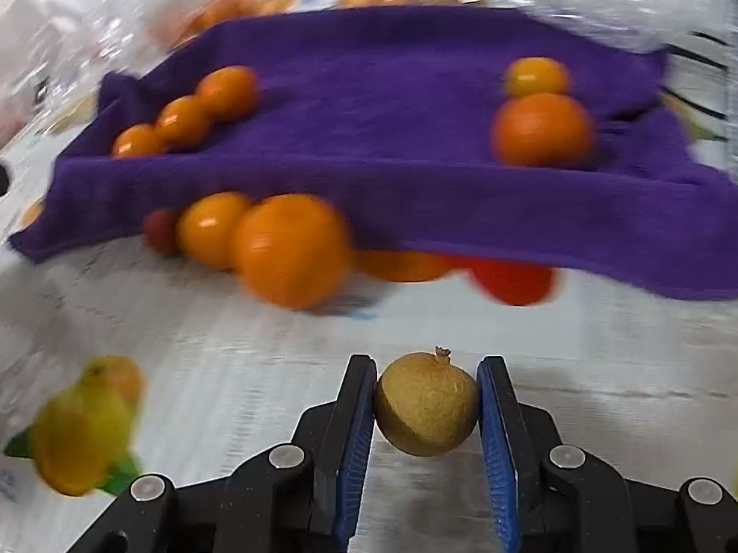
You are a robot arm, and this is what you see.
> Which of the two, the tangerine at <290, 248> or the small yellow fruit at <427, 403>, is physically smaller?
The small yellow fruit.
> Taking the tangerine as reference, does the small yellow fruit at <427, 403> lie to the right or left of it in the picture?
Right.
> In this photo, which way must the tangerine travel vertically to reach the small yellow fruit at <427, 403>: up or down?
Down.
